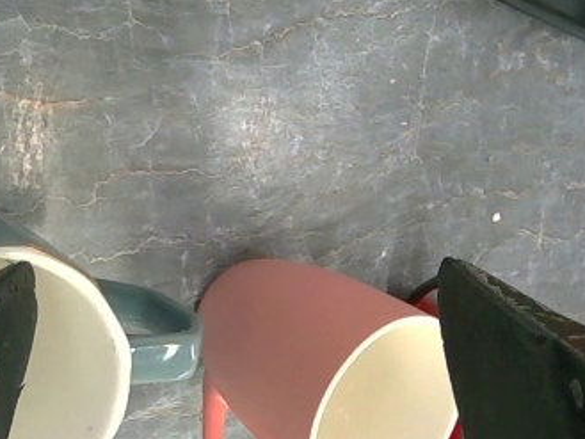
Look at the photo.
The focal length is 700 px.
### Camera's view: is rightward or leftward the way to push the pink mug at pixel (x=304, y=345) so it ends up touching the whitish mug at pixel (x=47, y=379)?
Leftward

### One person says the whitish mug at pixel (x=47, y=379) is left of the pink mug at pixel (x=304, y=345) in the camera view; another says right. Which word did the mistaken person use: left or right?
Right

